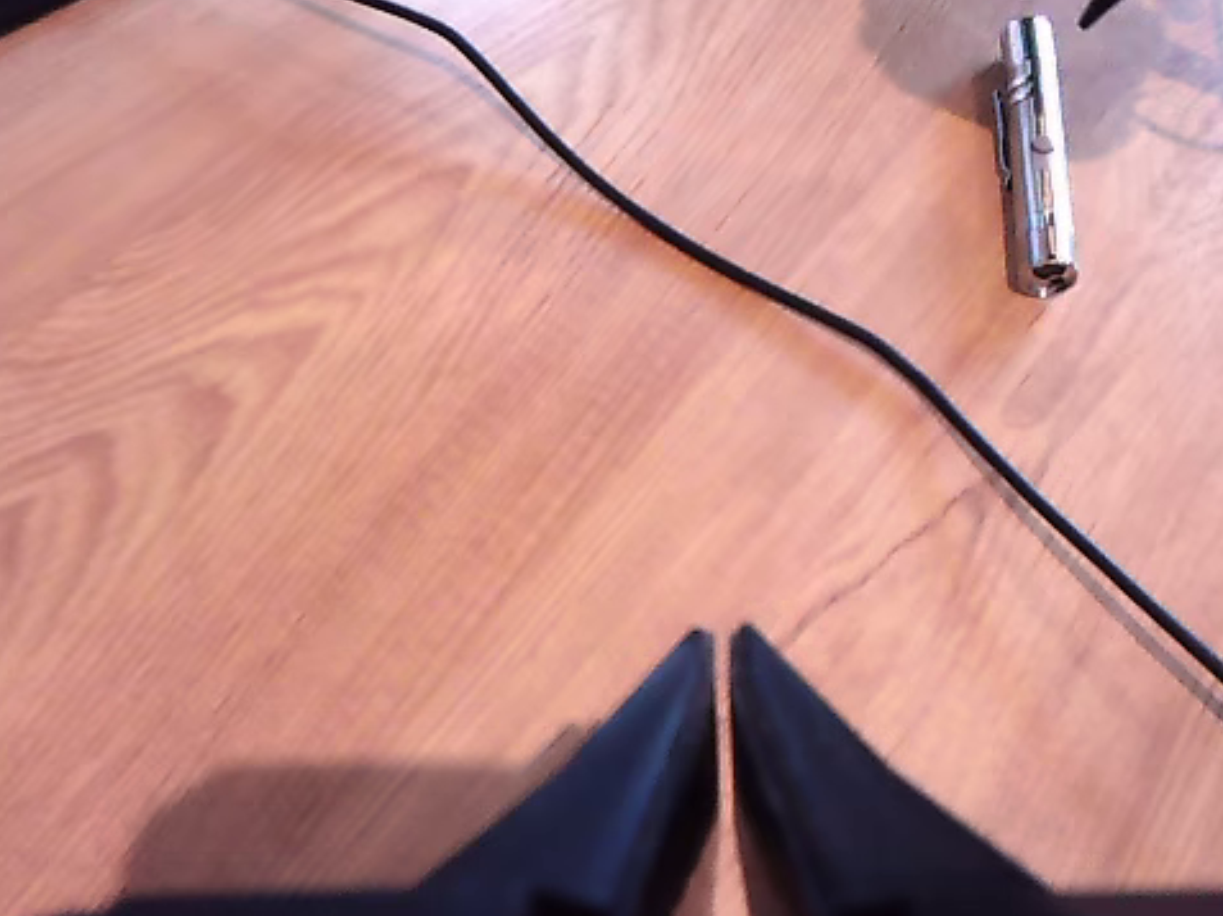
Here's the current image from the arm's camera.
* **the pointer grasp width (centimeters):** 2.2
